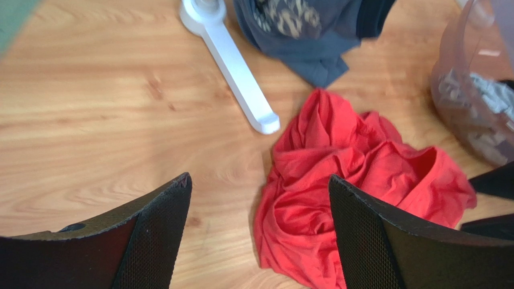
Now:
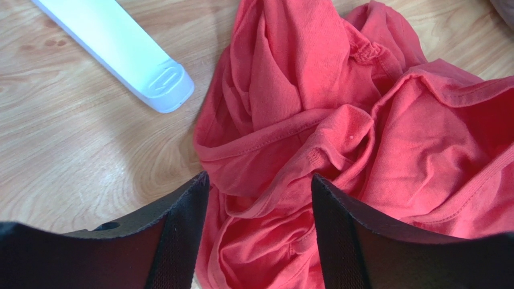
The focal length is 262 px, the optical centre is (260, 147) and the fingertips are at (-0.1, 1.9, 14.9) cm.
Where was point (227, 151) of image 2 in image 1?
[290, 155]
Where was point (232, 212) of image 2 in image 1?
[286, 186]
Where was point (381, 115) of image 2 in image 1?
[370, 157]
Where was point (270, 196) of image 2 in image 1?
[307, 180]
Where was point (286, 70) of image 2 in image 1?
[325, 128]
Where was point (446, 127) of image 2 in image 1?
[402, 167]
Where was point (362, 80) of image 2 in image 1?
[363, 142]
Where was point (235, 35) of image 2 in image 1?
[303, 110]
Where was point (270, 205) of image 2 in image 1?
[307, 184]
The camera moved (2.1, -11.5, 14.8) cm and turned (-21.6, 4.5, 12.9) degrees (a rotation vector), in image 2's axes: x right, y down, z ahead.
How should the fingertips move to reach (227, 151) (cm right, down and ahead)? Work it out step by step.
Same point in image 1: (290, 155)
Lens distortion: small
Corrected for the turn = (290, 155) rotated by (21.6, -4.5, -12.9) degrees = (260, 48)
Parallax in y = 48 - 151 = -103 px
Pixels from centre = 48 - 147 = -99 px
Depth = (focal length × move down - pixels from centre × move ahead) / parallax = (262 × (-11.5) - (-99) × 14.8) / (-103) = (-3013 - (-1465.2)) / (-103) = -1547.8 / (-103) = 15.0 cm
Right of the camera = (x - centre x) × depth / focal length = (227 - 260) × 15.0 / 262 = -1.9 cm
Down from the camera = (y - centre y) × depth / focal length = (151 - 147) × 15.0 / 262 = 0.2 cm
From the fingertips = (right, down, depth) - fingertips = (-1.9, 0.2, 15.0) - (-0.1, 1.9, 14.9) = (-1.8, -1.7, 0.1) cm
Between the fingers? maybe
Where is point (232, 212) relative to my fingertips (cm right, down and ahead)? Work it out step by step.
Same point in image 1: (286, 186)
Lens distortion: small
Corrected for the turn = (286, 186) rotated by (21.6, -4.5, -12.9) degrees = (262, 82)
Parallax in y = 82 - 212 = -130 px
Pixels from centre = 82 - 147 = -65 px
Depth = (focal length × move down - pixels from centre × move ahead) / parallax = (262 × (-11.5) - (-65) × 14.8) / (-130) = (-3013 - (-962)) / (-130) = -2051 / (-130) = 15.8 cm
Right of the camera = (x - centre x) × depth / focal length = (232 - 260) × 15.8 / 262 = -1.7 cm
Down from the camera = (y - centre y) × depth / focal length = (212 - 147) × 15.8 / 262 = 3.9 cm
From the fingertips = (right, down, depth) - fingertips = (-1.7, 3.9, 15.8) - (-0.1, 1.9, 14.9) = (-1.6, 2.0, 0.9) cm
Between the fingers? no
